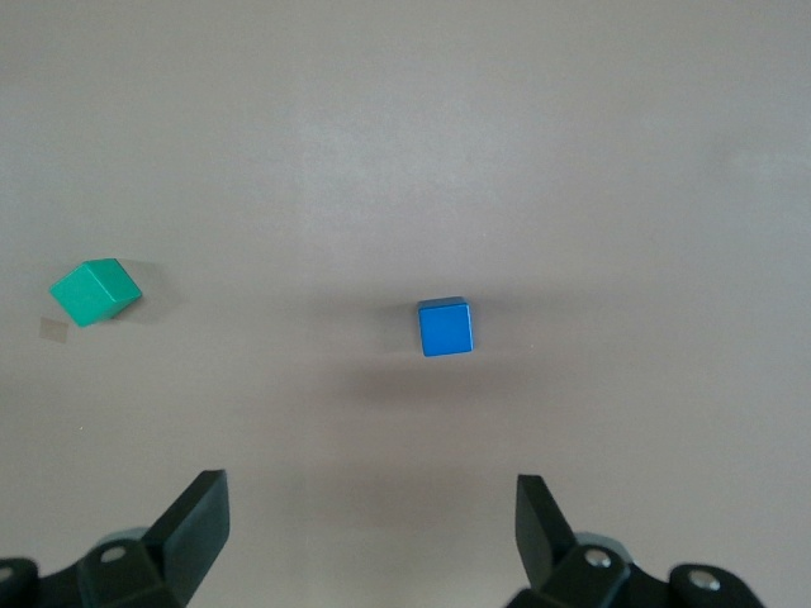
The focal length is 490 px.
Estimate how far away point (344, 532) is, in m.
0.578
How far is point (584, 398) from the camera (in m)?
0.548
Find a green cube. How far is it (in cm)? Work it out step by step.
Position in the image: (99, 288)
Endpoints: (77, 268), (113, 315)
Span in the image = sqrt((113 - 77)**2 + (315 - 268)**2) = 59 px
Actual span ~ 5.6 cm
Distance from the camera = focal length * actual span / span in the image = 490 * 5.6 / 59 = 46.5 cm
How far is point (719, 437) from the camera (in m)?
0.556
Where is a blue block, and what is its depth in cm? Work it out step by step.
Position in the image: (446, 328)
Endpoints: (442, 299), (449, 353)
Span in the image = sqrt((449 - 442)**2 + (353 - 299)**2) = 54 px
Actual span ~ 5.4 cm
Distance from the camera = focal length * actual span / span in the image = 490 * 5.4 / 54 = 49.0 cm
